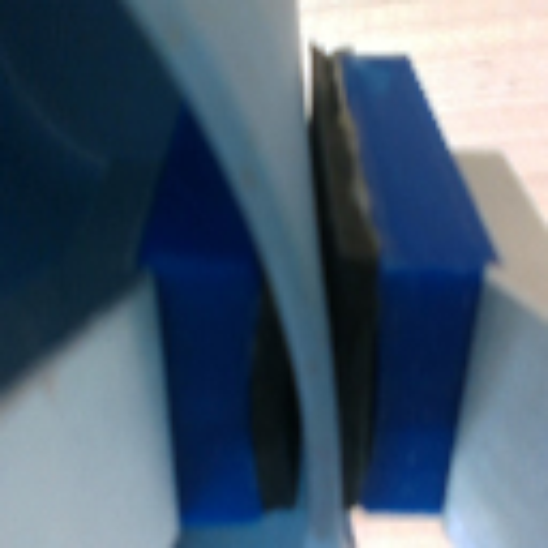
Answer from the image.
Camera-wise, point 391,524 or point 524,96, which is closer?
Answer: point 524,96
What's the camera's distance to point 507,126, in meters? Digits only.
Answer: 0.207
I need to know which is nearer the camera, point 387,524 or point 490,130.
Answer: point 490,130
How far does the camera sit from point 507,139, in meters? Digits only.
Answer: 0.209
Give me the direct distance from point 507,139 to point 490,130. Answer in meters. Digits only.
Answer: 0.008
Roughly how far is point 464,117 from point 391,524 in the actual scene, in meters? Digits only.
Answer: 0.178
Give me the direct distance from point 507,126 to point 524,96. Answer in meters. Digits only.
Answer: 0.010
